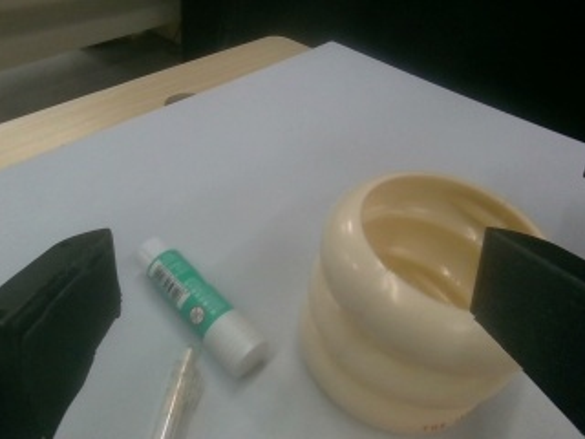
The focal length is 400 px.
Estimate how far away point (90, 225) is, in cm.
28.2
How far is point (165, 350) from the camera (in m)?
0.22
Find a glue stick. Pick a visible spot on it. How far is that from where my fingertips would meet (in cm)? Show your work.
Where the fingertips would meet: at (289, 246), depth ~ 11.4 cm
Glue stick: at (233, 341), depth ~ 20.5 cm
Ahead = object depth - fingertip depth = 20.5 - 11.4 = 9.1 cm
Right of the fingertips ~ -2.2 cm
Down from the fingertips ~ 5.5 cm
Total distance = sqrt(ahead**2 + right**2 + down**2) = sqrt(9.1**2 + (-2.2)**2 + 5.5**2) = 10.9 cm
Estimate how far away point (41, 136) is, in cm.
38.8
